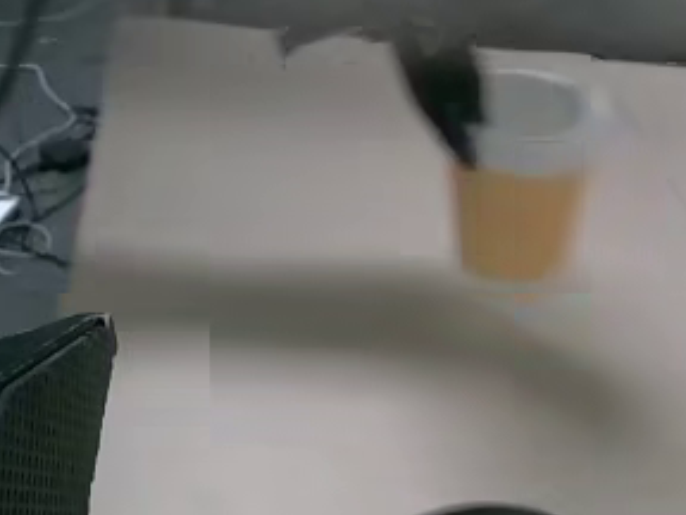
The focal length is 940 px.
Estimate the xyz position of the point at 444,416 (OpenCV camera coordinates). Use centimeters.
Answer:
(4.7, 7.3, 43.4)

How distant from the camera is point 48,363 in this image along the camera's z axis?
8.3cm

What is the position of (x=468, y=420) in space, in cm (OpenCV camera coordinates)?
(5.8, 7.5, 43.4)

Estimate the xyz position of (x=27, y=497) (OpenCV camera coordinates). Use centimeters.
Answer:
(-2.5, 1.9, 7.6)

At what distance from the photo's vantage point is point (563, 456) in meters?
0.423

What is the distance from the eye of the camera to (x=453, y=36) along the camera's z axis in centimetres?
39.0

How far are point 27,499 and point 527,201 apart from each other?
37.6 cm

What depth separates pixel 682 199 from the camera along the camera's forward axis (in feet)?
2.008

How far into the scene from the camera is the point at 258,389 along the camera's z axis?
17.11 inches

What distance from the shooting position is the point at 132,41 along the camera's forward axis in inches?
26.97

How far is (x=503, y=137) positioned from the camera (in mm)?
426

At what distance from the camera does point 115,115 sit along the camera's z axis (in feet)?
1.979

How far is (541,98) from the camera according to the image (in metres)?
0.437
